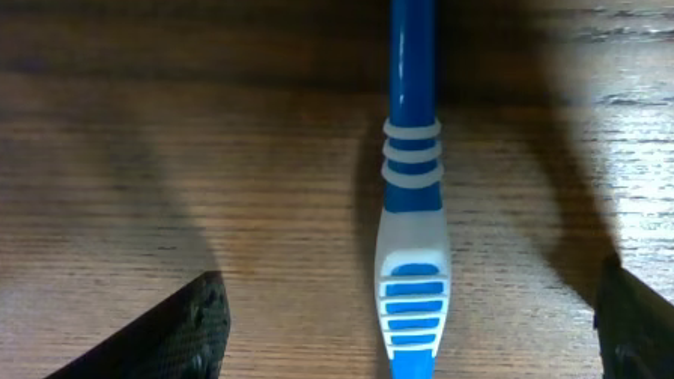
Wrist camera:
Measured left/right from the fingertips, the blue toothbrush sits 0.4cm to the right.
